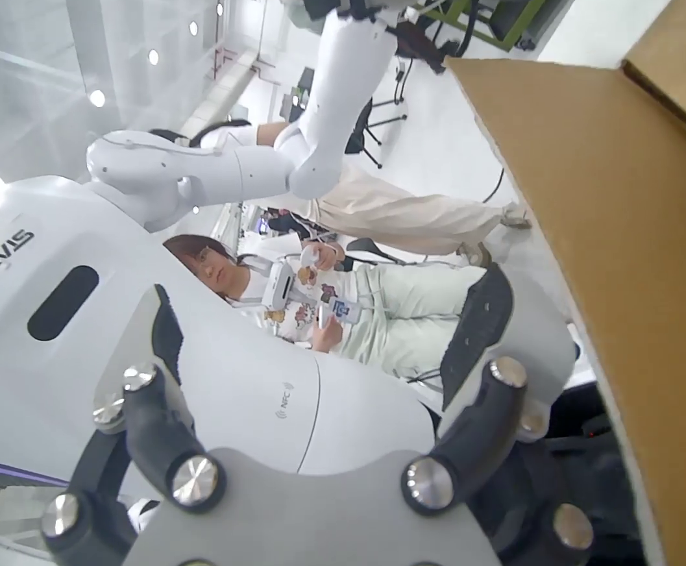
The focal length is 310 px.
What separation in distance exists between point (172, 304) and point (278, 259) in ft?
2.441

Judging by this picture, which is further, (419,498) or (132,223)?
(132,223)

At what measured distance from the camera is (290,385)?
35.1 cm

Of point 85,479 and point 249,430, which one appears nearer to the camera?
point 85,479

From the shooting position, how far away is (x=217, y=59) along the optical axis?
5.341 m

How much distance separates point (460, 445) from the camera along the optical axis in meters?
0.065

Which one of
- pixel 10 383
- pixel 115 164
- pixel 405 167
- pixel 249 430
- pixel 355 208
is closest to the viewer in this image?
pixel 10 383

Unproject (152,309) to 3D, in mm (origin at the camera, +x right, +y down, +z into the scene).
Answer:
(-63, 9, 98)

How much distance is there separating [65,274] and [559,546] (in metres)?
0.332

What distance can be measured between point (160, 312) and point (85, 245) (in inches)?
9.20

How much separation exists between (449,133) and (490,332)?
92.70 inches

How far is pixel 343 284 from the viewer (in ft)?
3.629

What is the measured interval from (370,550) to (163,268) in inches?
13.00

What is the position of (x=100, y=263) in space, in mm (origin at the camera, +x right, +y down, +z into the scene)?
(-221, -17, 262)

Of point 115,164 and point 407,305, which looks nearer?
point 115,164

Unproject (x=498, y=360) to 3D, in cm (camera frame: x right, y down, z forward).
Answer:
(3.6, 1.8, 7.5)

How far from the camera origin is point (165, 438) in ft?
0.206

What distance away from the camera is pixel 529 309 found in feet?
0.266

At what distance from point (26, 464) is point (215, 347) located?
0.170m

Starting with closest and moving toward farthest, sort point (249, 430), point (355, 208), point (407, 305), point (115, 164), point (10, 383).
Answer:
point (10, 383) < point (249, 430) < point (115, 164) < point (407, 305) < point (355, 208)

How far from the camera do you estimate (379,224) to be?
1235mm

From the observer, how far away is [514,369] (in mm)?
74

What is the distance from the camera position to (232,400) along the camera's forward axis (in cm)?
31.3
